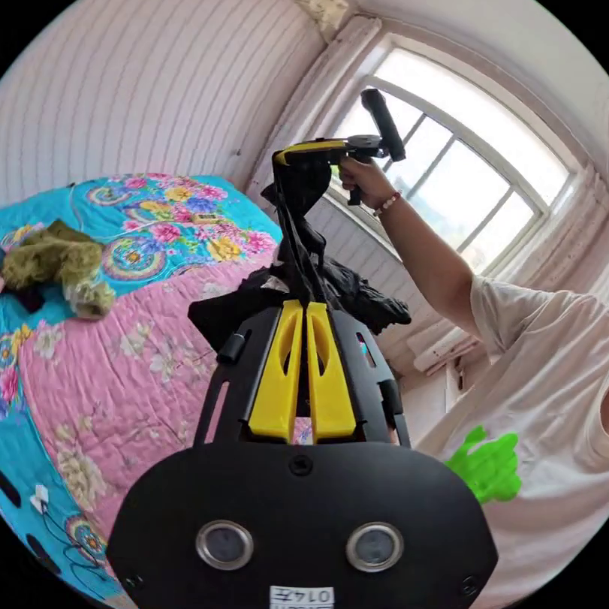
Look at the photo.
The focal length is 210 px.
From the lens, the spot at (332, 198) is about 1.80m away.
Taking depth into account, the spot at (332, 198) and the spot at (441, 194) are 1.00m apart.
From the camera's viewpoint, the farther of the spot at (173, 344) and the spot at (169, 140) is the spot at (169, 140).
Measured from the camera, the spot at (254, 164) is 1.84m away.
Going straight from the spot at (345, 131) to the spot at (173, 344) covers 2.16m.
